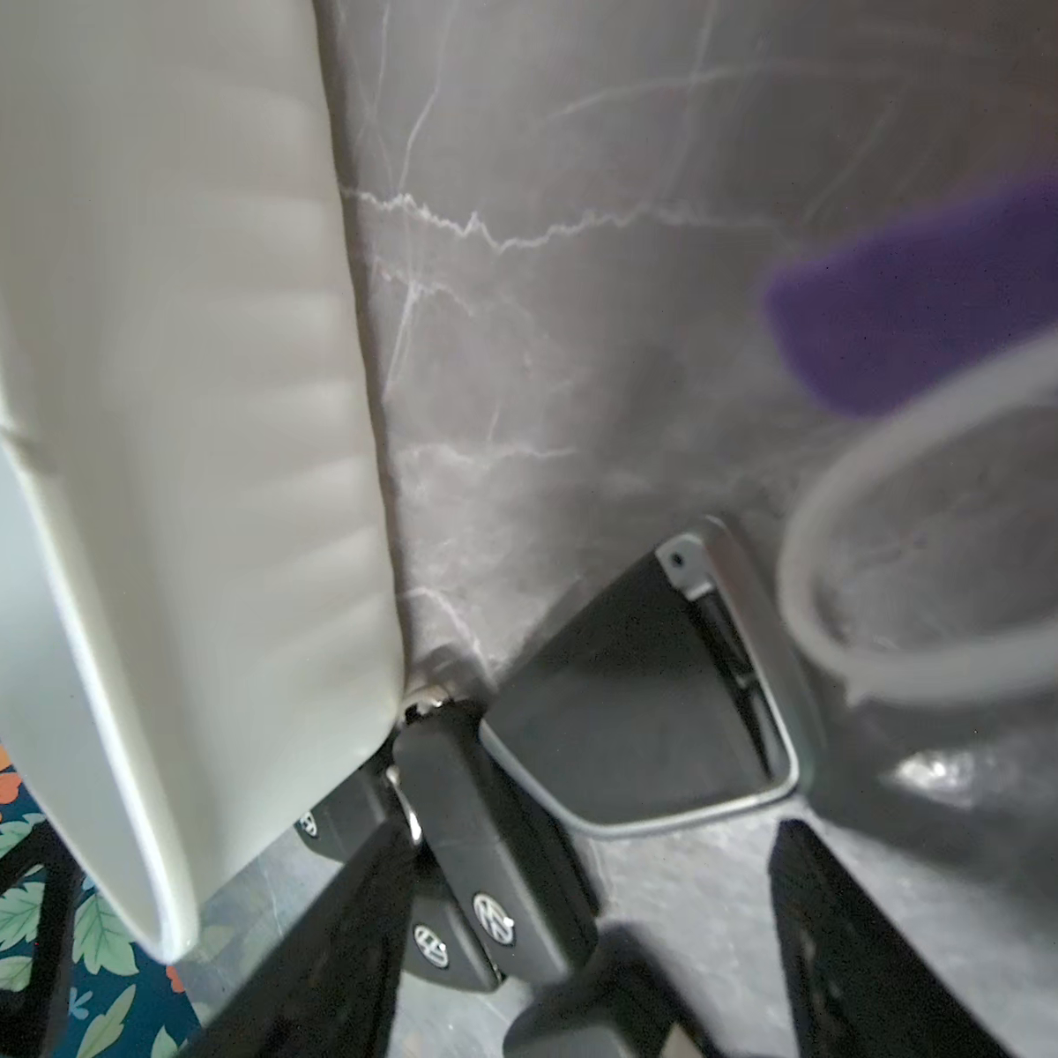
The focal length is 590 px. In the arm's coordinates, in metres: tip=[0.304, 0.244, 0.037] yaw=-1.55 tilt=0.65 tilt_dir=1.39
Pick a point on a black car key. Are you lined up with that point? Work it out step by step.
Black car key: pixel (490, 835)
Where the gripper would land if lowered straight down: (621, 795)
Offset right in the picture ≈ -0.032 m
Offset up in the picture ≈ -0.026 m
Picture right, in the arm's axes = (cos(yaw), sin(yaw)) = (cos(-1.55), sin(-1.55)) = (0.021, -1.000)
Picture up, in the arm's axes = (-sin(yaw), cos(yaw)) = (1.000, 0.021)
Move = offset right × picture right + offset up × picture up = -0.032 × (0.021, -1.000) + (-0.026) × (1.000, 0.021) = (-0.027, 0.031) m
New position = tip + move = (0.304, 0.244) + (-0.027, 0.031) = (0.277, 0.275) m
Distance to move = √((-0.027)² + 0.031²) = 0.041 m
Lined up (within 0.02 m)? 0.041 ≥ 0.02, so no
